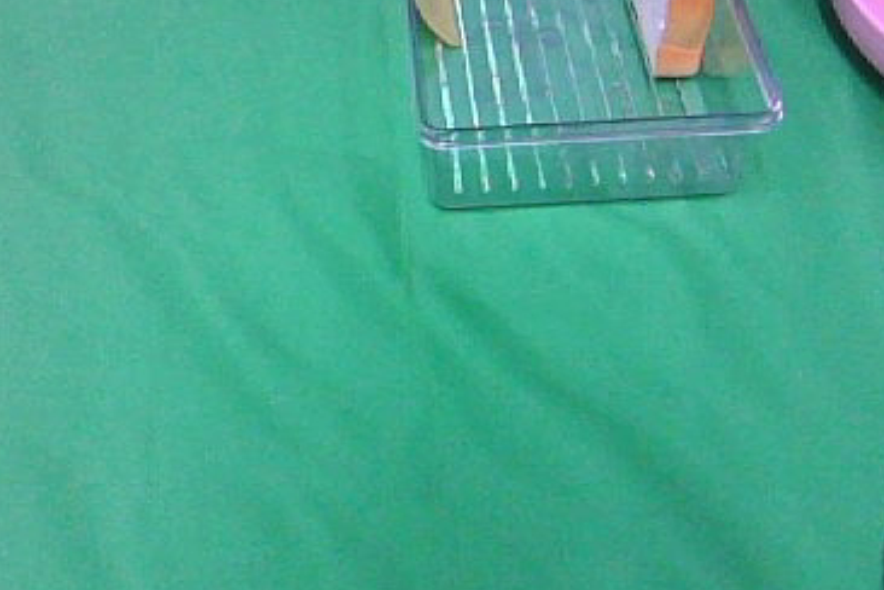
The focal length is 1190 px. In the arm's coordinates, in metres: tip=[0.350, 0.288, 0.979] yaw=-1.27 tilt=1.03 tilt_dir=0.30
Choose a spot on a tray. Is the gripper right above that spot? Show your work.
Tray: pixel (498, 148)
Where the gripper would land: below the image
Error right in the image ~ 0.039 m
Error up in the image ~ 0.238 m
Image right, in the arm's axes = (cos(yaw), sin(yaw)) = (cos(-1.27), sin(-1.27)) = (0.296, -0.955)
Image up, in the arm's axes = (-sin(yaw), cos(yaw)) = (0.955, 0.296)
Move = error right * image right + error up * image up = 0.039 * (0.296, -0.955) + 0.238 * (0.955, 0.296) = (0.239, 0.033) m
Target = tip + move = (0.350, 0.288) + (0.239, 0.033) = (0.589, 0.321) m
Length of the move = sqrt(0.239**2 + 0.033**2) = 0.241 m
Lined up (within 0.02 m)? 0.241 >= 0.02, so no
